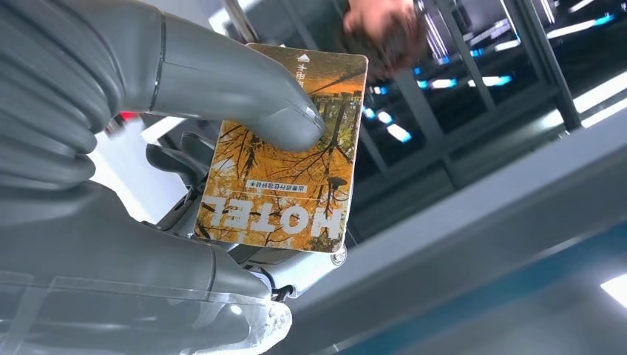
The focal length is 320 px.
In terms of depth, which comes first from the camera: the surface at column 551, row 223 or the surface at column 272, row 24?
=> The surface at column 551, row 223 is closest.
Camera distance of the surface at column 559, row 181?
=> It's about 2.70 meters away.
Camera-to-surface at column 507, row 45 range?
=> Roughly 2.78 meters.
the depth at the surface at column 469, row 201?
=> Around 2.85 meters.
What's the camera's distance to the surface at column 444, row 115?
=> Close to 3.00 meters.
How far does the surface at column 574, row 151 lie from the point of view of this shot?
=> Somewhere near 2.67 meters.
